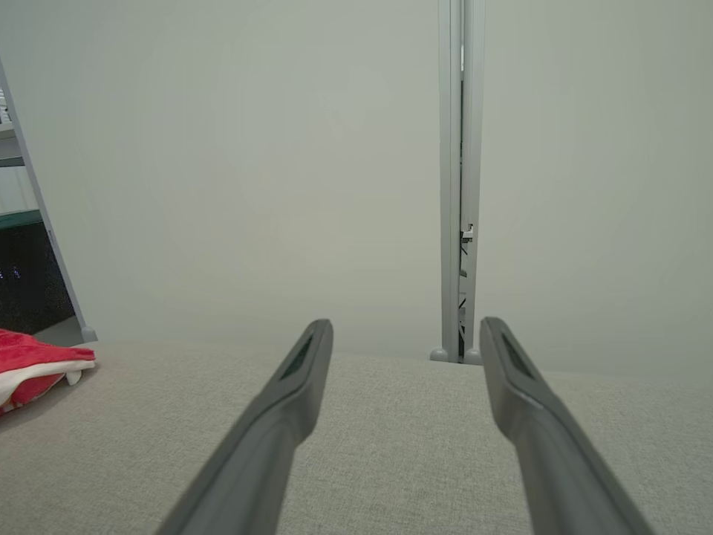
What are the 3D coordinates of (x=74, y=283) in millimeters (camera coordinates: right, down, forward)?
(-706, 40, 994)

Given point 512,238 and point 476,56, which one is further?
point 512,238

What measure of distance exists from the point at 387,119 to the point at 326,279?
334mm

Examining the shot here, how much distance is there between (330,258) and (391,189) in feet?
0.624

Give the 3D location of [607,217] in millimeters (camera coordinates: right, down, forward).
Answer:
(422, -85, 572)

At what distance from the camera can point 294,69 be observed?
66.4cm

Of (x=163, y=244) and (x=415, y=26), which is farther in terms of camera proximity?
(x=163, y=244)

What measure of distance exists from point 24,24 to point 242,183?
584 millimetres

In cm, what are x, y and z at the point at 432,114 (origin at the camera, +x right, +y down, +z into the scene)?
(13.0, -26.1, 61.6)

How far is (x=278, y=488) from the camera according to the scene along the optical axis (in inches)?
2.92

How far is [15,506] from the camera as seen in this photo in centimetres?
30.2

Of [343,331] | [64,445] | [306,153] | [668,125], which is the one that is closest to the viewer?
[64,445]

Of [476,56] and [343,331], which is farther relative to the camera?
[343,331]

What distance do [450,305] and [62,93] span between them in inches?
36.60

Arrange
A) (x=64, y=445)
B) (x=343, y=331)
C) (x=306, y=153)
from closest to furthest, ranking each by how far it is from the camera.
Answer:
(x=64, y=445) < (x=306, y=153) < (x=343, y=331)

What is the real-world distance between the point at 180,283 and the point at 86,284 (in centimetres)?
28.6

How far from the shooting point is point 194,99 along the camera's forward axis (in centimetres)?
74.0

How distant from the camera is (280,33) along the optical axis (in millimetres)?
652

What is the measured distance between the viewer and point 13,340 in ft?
1.531

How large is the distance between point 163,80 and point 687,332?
3.572 ft

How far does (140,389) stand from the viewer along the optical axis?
45.8 cm

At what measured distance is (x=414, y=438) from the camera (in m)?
0.324

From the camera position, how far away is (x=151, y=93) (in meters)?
0.765
